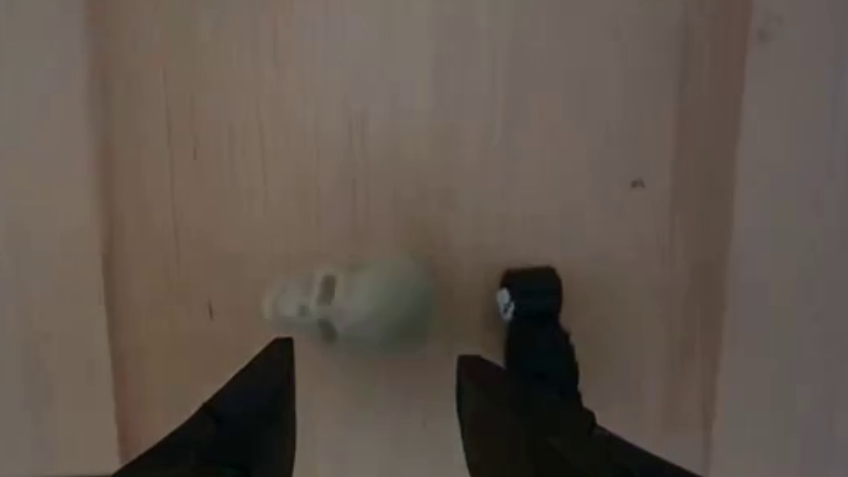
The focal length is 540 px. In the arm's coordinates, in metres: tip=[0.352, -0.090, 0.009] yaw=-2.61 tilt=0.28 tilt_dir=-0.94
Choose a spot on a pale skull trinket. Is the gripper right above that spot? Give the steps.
Pale skull trinket: at (348, 302)
Going straight down, the gripper lands at: (398, 369)
Gap right in the image ≈ -0.011 m
Gap up in the image ≈ 0.016 m
Image right, in the arm's axes = (cos(yaw), sin(yaw)) = (cos(-2.61), sin(-2.61)) = (-0.862, -0.507)
Image up, in the arm's axes = (-sin(yaw), cos(yaw)) = (0.507, -0.862)
Move = gap right × image right + gap up × image up = -0.011 × (-0.862, -0.507) + 0.016 × (0.507, -0.862) = (0.018, -0.008) m
Target = tip + move = (0.352, -0.090) + (0.018, -0.008) = (0.370, -0.098) m
Length of the move = √(0.018² + (-0.008)²) = 0.01970 m
Lined up (within 0.02 m)? 0.01970 < 0.02, so yes
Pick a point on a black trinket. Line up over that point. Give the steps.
Black trinket: at (538, 325)
Going straight down, the gripper lands at: (398, 369)
Gap right in the image ≈ 0.029 m
Gap up in the image ≈ 0.011 m
Image right, in the arm's axes = (cos(yaw), sin(yaw)) = (cos(-2.61), sin(-2.61)) = (-0.862, -0.507)
Image up, in the arm's axes = (-sin(yaw), cos(yaw)) = (0.507, -0.862)
Move = gap right × image right + gap up × image up = 0.029 × (-0.862, -0.507) + 0.011 × (0.507, -0.862) = (-0.019, -0.024) m
Target = tip + move = (0.352, -0.090) + (-0.019, -0.024) = (0.333, -0.114) m
Length of the move = √((-0.019)² + (-0.024)²) = 0.031 m
Lined up already (within 0.02 m)? 0.031 ≥ 0.02, so no
